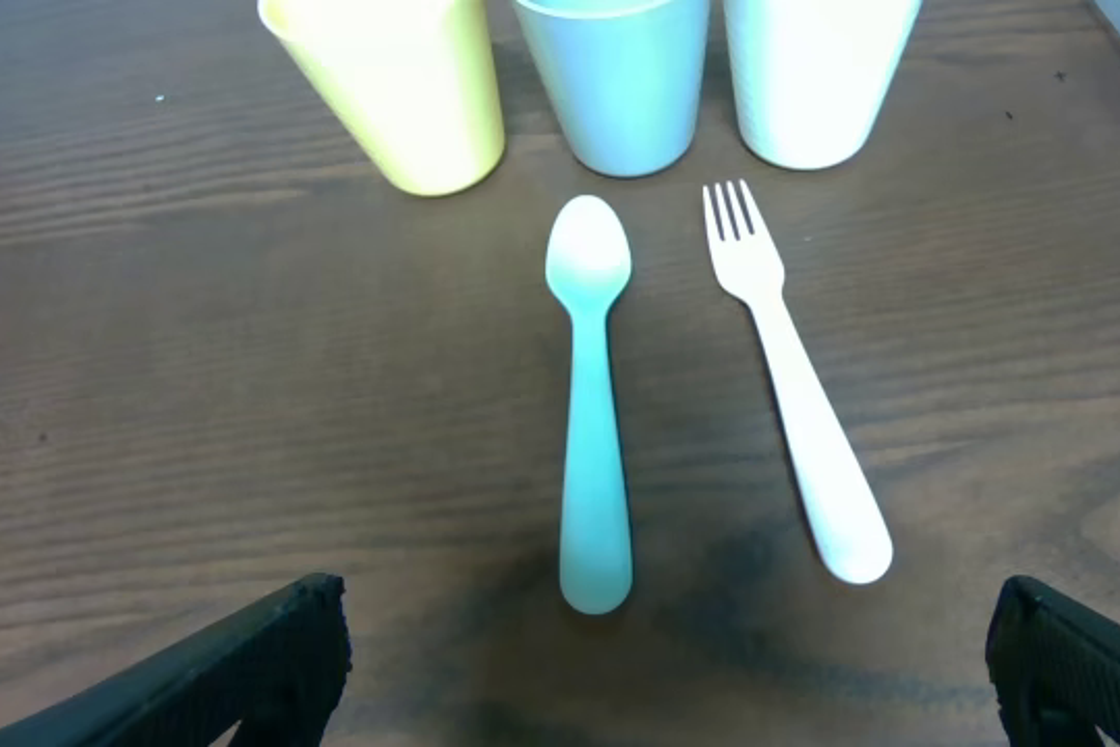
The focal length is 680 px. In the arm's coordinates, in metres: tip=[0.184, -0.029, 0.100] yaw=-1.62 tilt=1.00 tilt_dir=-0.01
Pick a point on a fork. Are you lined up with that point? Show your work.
Fork: pixel (849, 528)
Where the gripper would land, going straight down: (680, 696)
Offset right in the picture ~ 0.052 m
Offset up in the picture ~ 0.046 m
Picture right, in the arm's axes = (cos(yaw), sin(yaw)) = (cos(-1.62), sin(-1.62)) = (-0.049, -0.999)
Picture up, in the arm's axes = (-sin(yaw), cos(yaw)) = (0.999, -0.049)
Move = offset right * picture right + offset up * picture up = 0.052 * (-0.049, -0.999) + 0.046 * (0.999, -0.049) = (0.043, -0.054) m
New position = tip + move = (0.184, -0.029) + (0.043, -0.054) = (0.227, -0.083) m
Length of the move = sqrt(0.043**2 + (-0.054)**2) = 0.069 m
Lined up (within 0.02 m)? 0.069 >= 0.02, so no
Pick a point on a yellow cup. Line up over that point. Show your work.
Yellow cup: pixel (393, 54)
Where the gripper would land, going straight down: (680, 696)
Offset right in the picture ~ -0.093 m
Offset up in the picture ~ 0.189 m
Picture right, in the arm's axes = (cos(yaw), sin(yaw)) = (cos(-1.62), sin(-1.62)) = (-0.049, -0.999)
Picture up, in the arm's axes = (-sin(yaw), cos(yaw)) = (0.999, -0.049)
Move = offset right * picture right + offset up * picture up = -0.093 * (-0.049, -0.999) + 0.189 * (0.999, -0.049) = (0.193, 0.084) m
New position = tip + move = (0.184, -0.029) + (0.193, 0.084) = (0.377, 0.055) m
Length of the move = sqrt(0.193**2 + 0.084**2) = 0.210 m
Lined up already (within 0.02 m)? 0.210 >= 0.02, so no
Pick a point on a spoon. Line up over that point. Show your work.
Spoon: pixel (585, 245)
Where the gripper would land, going straight down: (680, 696)
Offset right in the picture ~ -0.035 m
Offset up in the picture ~ 0.159 m
Picture right, in the arm's axes = (cos(yaw), sin(yaw)) = (cos(-1.62), sin(-1.62)) = (-0.049, -0.999)
Picture up, in the arm's axes = (-sin(yaw), cos(yaw)) = (0.999, -0.049)
Move = offset right * picture right + offset up * picture up = -0.035 * (-0.049, -0.999) + 0.159 * (0.999, -0.049) = (0.161, 0.027) m
New position = tip + move = (0.184, -0.029) + (0.161, 0.027) = (0.345, -0.002) m
Length of the move = sqrt(0.161**2 + 0.027**2) = 0.163 m
Lined up already (within 0.02 m)? 0.163 >= 0.02, so no
